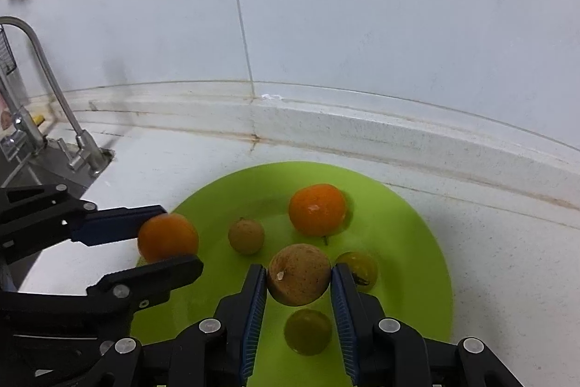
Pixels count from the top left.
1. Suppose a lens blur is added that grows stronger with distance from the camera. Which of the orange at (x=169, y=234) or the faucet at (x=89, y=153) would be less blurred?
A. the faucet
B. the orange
B.
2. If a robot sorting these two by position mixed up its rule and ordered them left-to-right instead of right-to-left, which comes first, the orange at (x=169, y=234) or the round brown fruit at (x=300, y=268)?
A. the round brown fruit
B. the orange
B.
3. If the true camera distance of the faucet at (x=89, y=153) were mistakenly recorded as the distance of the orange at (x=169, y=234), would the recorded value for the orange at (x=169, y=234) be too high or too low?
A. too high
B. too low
A.
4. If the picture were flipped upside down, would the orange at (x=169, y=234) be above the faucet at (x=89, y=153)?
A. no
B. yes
B.
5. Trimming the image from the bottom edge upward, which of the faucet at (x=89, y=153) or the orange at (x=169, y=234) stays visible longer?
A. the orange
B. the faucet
B.
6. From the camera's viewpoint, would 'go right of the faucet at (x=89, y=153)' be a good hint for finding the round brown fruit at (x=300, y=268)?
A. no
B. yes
B.
